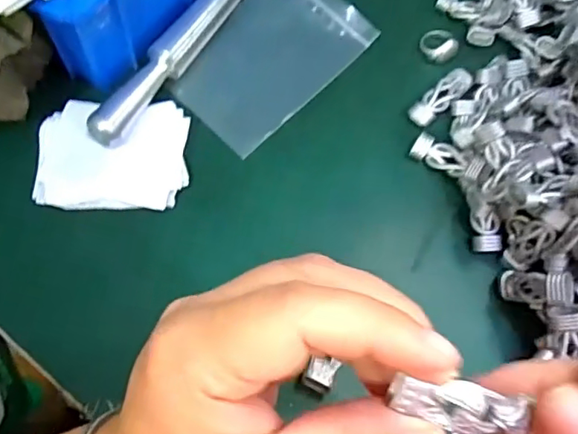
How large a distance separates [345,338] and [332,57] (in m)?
0.252

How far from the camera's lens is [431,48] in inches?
14.24

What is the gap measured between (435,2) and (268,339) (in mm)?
306

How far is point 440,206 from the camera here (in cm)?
32.7

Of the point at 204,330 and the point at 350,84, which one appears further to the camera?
the point at 350,84

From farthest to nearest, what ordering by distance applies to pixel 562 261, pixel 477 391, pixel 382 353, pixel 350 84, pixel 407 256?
pixel 350 84 → pixel 407 256 → pixel 562 261 → pixel 477 391 → pixel 382 353

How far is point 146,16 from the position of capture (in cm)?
32.0

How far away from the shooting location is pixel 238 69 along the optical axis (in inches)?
13.95

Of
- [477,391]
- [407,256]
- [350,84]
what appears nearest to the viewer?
[477,391]

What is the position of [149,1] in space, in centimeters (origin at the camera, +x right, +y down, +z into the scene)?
(-7.9, -12.1, 31.6)

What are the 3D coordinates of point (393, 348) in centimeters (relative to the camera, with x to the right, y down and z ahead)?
(2.6, 3.3, 14.6)

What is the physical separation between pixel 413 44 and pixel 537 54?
0.072 meters

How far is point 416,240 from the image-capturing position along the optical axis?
320mm

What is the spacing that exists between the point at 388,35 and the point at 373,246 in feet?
0.458

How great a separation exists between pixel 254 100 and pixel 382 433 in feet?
0.752

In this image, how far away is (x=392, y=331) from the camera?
14.6cm

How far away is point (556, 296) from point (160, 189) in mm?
202

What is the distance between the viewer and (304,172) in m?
0.331

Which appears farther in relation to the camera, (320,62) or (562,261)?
(320,62)

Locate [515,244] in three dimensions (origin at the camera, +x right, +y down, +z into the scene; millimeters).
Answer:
(117, 15, 308)

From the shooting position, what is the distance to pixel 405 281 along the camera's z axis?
0.315 metres

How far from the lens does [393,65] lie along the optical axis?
360 mm

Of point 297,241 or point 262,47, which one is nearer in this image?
point 297,241
